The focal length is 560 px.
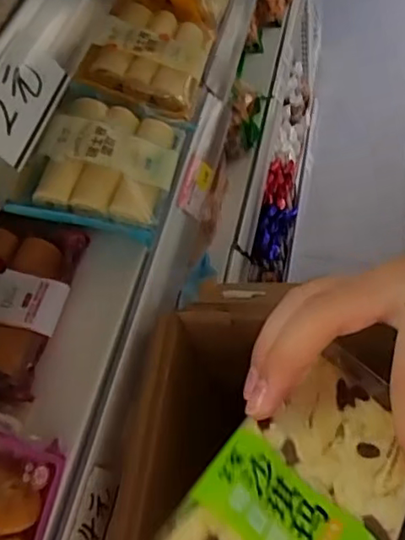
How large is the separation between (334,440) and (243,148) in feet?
2.68

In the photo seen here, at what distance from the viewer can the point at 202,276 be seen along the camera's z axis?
87.8cm

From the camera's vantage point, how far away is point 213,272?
0.88 m

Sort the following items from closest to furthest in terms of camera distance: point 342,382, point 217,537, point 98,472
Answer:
point 217,537 < point 342,382 < point 98,472

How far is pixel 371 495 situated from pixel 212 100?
50.6 cm

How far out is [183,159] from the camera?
1.926ft

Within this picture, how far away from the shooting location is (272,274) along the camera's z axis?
138.7 centimetres

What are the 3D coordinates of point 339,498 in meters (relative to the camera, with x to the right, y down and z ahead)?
(0.060, 0.094, 0.257)

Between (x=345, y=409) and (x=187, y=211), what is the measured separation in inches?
13.91

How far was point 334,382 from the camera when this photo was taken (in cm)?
28.5

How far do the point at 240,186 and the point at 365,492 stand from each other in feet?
2.67

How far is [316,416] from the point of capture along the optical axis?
10.76 inches

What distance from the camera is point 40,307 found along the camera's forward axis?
0.52 metres

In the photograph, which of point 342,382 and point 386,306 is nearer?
point 386,306

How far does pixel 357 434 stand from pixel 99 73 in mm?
474

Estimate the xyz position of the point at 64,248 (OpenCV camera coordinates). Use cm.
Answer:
(-12.7, -2.4, 55.1)

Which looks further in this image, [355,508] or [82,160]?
[82,160]

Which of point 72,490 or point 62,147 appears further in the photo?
point 62,147

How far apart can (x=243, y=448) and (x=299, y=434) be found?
1.24 inches

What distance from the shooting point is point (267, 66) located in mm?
1203

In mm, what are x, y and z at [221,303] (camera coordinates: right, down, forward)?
(19, 27, 526)

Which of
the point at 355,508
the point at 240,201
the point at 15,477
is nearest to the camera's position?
the point at 355,508

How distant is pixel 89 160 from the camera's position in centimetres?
54.1
